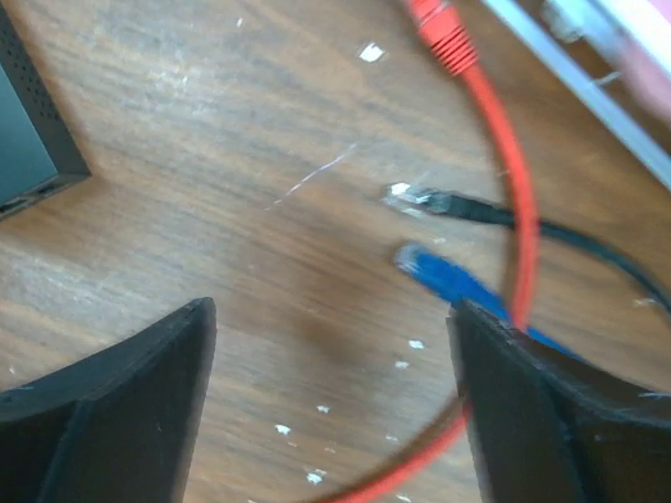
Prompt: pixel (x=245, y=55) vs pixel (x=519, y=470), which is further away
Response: pixel (x=245, y=55)

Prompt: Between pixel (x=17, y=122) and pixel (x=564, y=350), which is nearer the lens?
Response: pixel (x=17, y=122)

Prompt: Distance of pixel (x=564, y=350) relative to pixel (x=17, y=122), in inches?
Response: 9.1 inches

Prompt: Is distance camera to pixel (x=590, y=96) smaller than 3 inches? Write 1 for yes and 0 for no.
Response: 0

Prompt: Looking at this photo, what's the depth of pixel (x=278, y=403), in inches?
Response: 8.5 inches

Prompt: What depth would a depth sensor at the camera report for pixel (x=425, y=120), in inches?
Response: 8.0 inches

